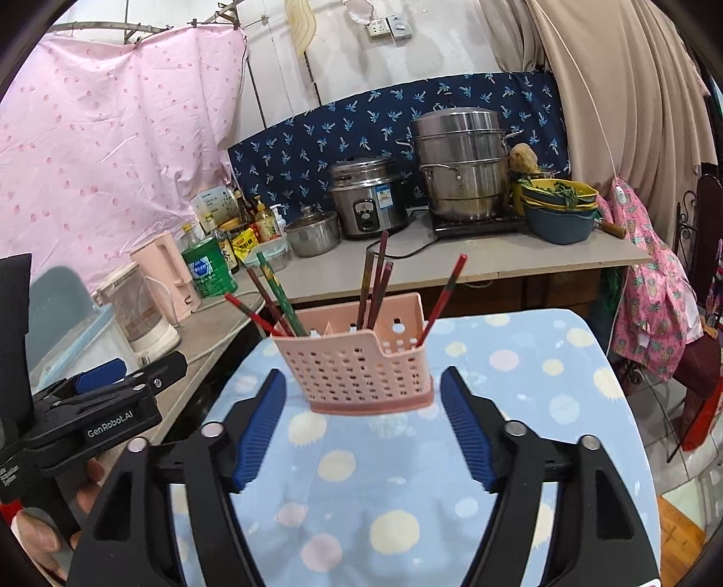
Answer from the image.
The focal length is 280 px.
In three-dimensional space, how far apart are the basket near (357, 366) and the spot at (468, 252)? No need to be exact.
~19 in
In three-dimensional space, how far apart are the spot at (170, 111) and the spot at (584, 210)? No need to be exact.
~55 in
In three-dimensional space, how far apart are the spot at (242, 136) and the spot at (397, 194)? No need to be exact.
~34 in
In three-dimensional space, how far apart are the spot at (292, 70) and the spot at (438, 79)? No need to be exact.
~25 in
